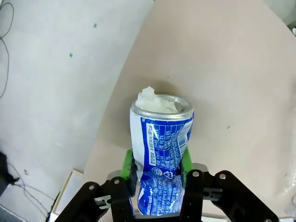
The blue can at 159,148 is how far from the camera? roughly 12.0 cm
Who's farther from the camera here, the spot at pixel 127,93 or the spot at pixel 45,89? the spot at pixel 45,89
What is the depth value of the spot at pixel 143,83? roughly 15.8 cm
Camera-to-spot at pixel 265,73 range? roughly 15.3 cm
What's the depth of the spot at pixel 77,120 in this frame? roughly 112.0 cm
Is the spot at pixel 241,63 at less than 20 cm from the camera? yes
